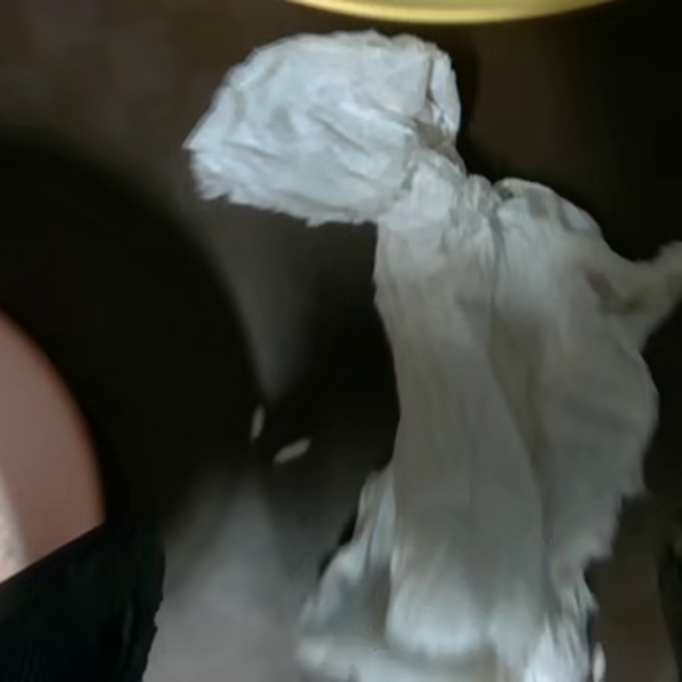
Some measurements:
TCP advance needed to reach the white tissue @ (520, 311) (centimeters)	3
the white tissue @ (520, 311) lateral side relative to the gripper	right
